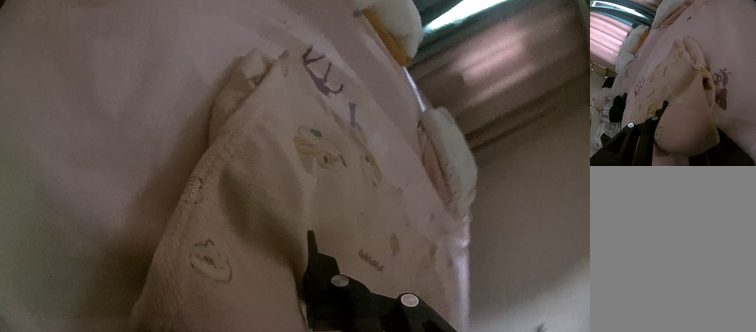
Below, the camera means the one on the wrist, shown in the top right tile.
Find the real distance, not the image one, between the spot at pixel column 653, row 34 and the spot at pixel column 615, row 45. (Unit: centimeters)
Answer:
117.0 cm.
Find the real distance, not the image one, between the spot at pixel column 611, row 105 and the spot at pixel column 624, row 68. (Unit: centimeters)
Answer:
51.3 cm.
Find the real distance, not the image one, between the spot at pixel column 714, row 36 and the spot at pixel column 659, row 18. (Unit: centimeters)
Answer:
37.2 cm.
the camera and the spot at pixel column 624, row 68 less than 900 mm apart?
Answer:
Yep.
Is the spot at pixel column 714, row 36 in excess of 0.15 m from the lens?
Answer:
Nope.
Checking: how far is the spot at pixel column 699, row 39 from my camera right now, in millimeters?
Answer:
130 mm.
